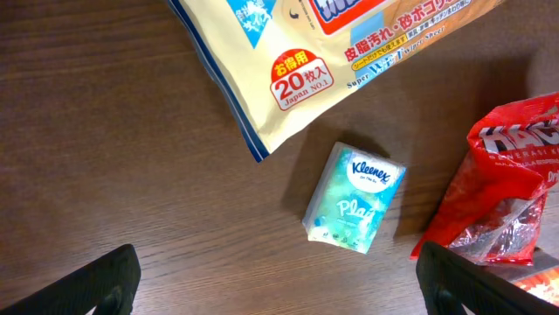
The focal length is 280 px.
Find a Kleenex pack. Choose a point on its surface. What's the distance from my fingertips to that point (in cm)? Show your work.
Where the fingertips would meet: pixel (277, 258), depth ≈ 9.5 cm
Kleenex pack: pixel (357, 197), depth ≈ 20.6 cm
Ahead = object depth - fingertip depth = 20.6 - 9.5 = 11.1 cm
Right of the fingertips ≈ 5.7 cm
Down from the fingertips ≈ -0.5 cm
Total distance = √(ahead² + right² + down²) = √(11.1² + 5.7² + (-0.5)²) = 12.5 cm
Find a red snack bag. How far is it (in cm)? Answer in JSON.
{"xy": [501, 183], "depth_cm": 19.5}
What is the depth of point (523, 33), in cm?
21.6
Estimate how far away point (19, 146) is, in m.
0.199
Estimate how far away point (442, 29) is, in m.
0.176
